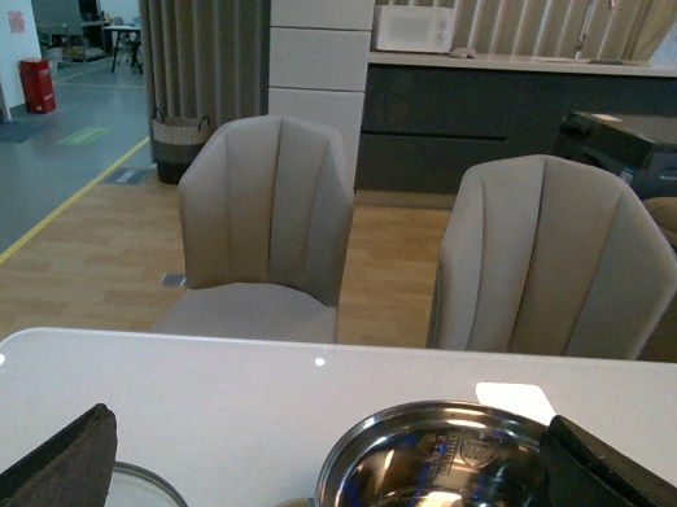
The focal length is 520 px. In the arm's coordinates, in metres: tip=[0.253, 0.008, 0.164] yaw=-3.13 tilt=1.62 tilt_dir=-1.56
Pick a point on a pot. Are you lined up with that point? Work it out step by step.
Pot: at (385, 423)
Going straight down, the gripper lands: below the picture
Offset right in the picture ~ 0.085 m
Offset up in the picture ~ 0.253 m
Picture right, in the arm's axes = (cos(yaw), sin(yaw)) = (cos(-3.13), sin(-3.13)) = (-1.000, -0.012)
Picture up, in the arm's axes = (-sin(yaw), cos(yaw)) = (0.012, -1.000)
Move = offset right * picture right + offset up * picture up = 0.085 * (-1.000, -0.012) + 0.253 * (0.012, -1.000) = (-0.082, -0.254) m
Goal = tip + move = (0.253, 0.008) + (-0.082, -0.254) = (0.171, -0.246) m
Length of the move = sqrt((-0.082)**2 + (-0.254)**2) = 0.267 m
Lined up (within 0.02 m)? 0.267 >= 0.02, so no
